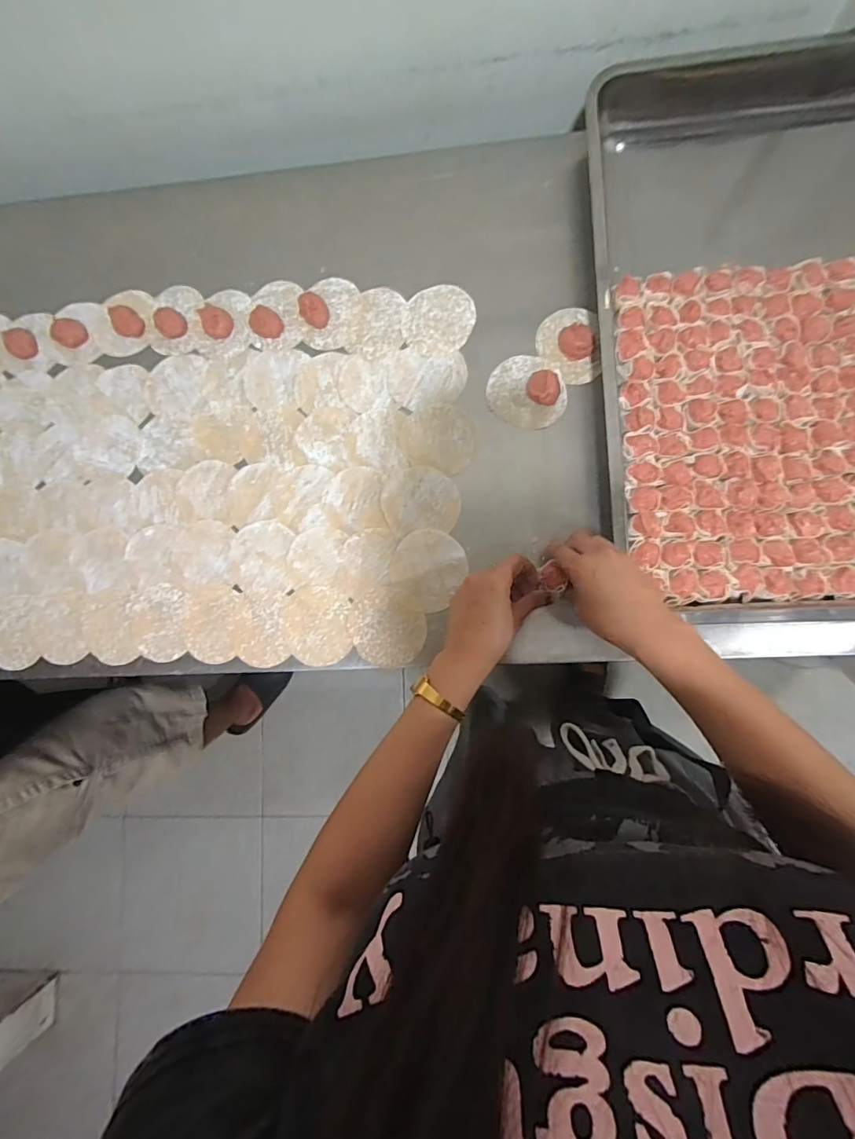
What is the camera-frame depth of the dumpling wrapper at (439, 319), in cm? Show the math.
Edges: (402, 319), (476, 319)
Physical size across the line of sight ≈ 8.4 cm
Apparent size = 476 - 402 = 74 px
Focal length ≈ 480 px
Distance = focal length * physical size / apparent size = 480 * 8.4 / 74 = 54.5 cm
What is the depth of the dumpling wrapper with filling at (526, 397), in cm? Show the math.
Edges: (485, 392), (567, 392)
Physical size across the line of sight ≈ 8.9 cm
Apparent size = 567 - 485 = 82 px
Distance = focal length * physical size / apparent size = 480 * 8.9 / 82 = 52.1 cm
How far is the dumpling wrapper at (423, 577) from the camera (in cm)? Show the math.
Edges: (451, 536), (410, 602)
Physical size across the line of sight ≈ 8.4 cm
Apparent size = sqrt((451 - 410)^2 + (602 - 536)^2) = 78 px
Distance = focal length * physical size / apparent size = 480 * 8.4 / 78 = 51.7 cm
